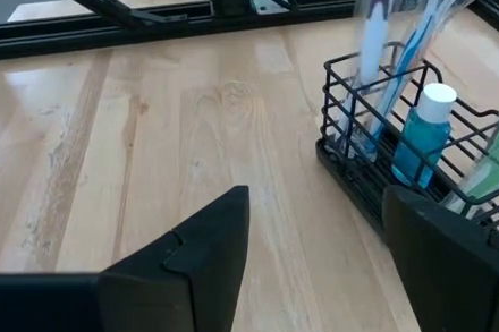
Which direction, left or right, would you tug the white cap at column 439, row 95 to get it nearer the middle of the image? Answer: left
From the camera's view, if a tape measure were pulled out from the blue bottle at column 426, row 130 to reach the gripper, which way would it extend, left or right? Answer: left
